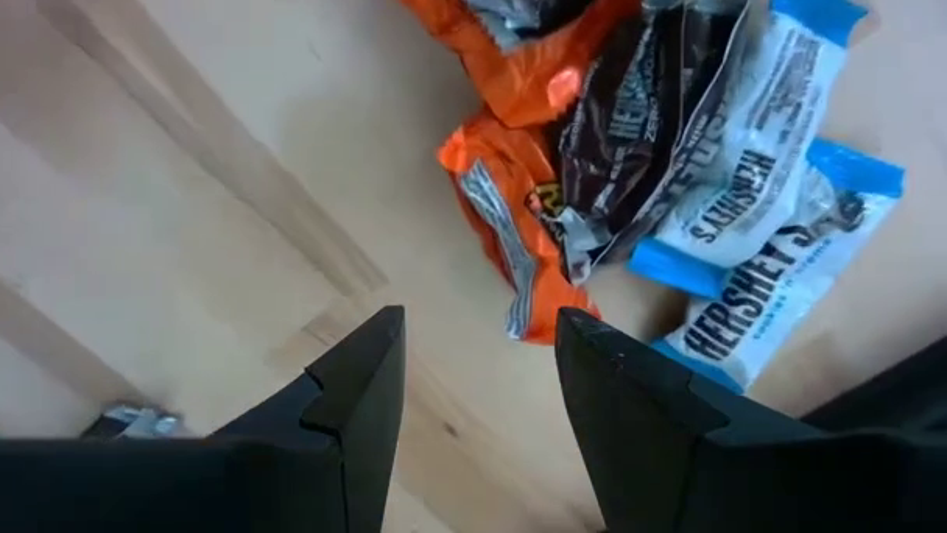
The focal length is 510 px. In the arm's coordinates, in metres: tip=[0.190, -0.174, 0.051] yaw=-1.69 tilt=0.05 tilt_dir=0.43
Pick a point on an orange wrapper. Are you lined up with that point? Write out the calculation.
Orange wrapper: pixel (505, 228)
Spot straight below the gripper: (483, 251)
Error right in the image: about 0.006 m
Error up in the image: about 0.012 m
Image right, in the arm's axes = (cos(yaw), sin(yaw)) = (cos(-1.69), sin(-1.69)) = (-0.119, -0.993)
Image up, in the arm's axes = (-sin(yaw), cos(yaw)) = (0.993, -0.119)
Move = error right * image right + error up * image up = 0.006 * (-0.119, -0.993) + 0.012 * (0.993, -0.119) = (0.011, -0.007) m
Goal = tip + move = (0.190, -0.174) + (0.011, -0.007) = (0.201, -0.181) m
Distance to move = sqrt(0.011^2 + (-0.007)^2) = 0.013 m
Lined up (within 0.02 m)? 0.013 < 0.02, so yes
